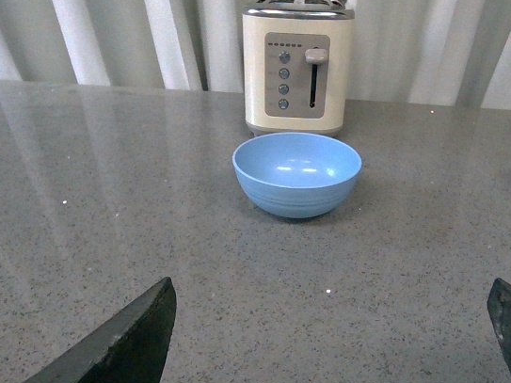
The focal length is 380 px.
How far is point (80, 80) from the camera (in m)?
0.808
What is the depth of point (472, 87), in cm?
78.0
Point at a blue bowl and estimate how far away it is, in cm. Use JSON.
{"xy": [296, 174], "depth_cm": 46.4}
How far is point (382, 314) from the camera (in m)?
0.289
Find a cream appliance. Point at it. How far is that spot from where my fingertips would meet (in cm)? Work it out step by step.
Where the fingertips would meet: at (326, 291), depth: about 10.2 cm
Cream appliance: at (296, 37), depth: about 49.0 cm
Forward = object depth - fingertip depth = 49.0 - 10.2 = 38.8 cm
Right of the fingertips: about -0.4 cm
Down from the fingertips: about -25.1 cm
Straight-line distance = sqrt(forward^2 + right^2 + down^2) = sqrt(38.8^2 + (-0.4)^2 + (-25.1)^2) = 46.2 cm
